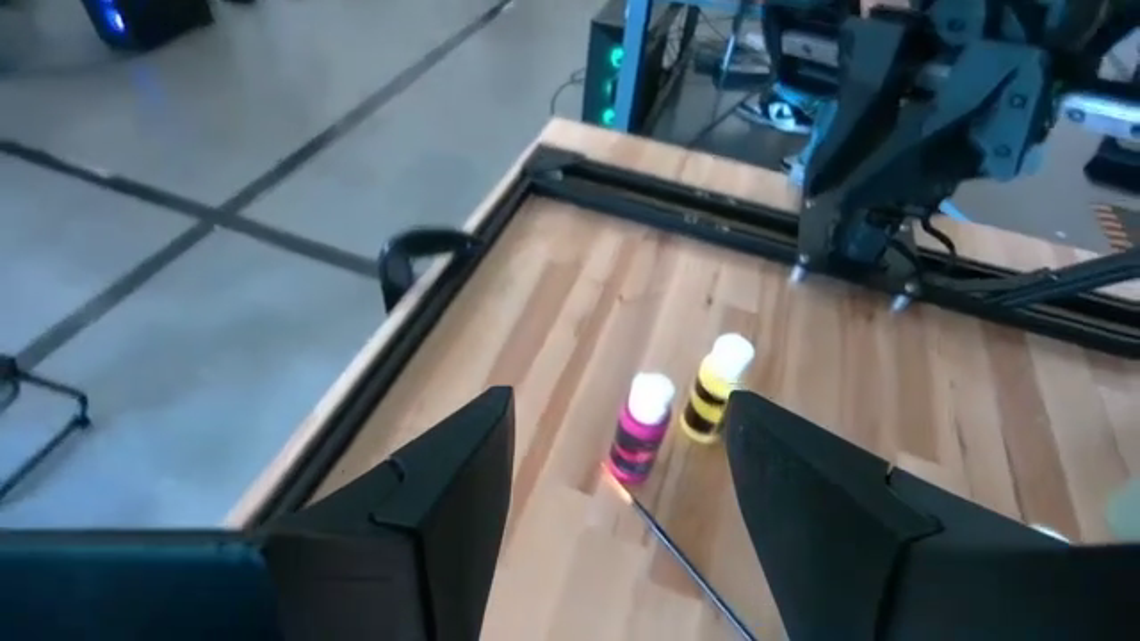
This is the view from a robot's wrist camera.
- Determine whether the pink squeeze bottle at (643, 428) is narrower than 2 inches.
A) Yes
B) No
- A)
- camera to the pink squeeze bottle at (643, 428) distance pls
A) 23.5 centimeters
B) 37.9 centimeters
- B)
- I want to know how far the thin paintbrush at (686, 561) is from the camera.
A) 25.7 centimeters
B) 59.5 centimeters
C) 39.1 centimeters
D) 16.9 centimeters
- C)
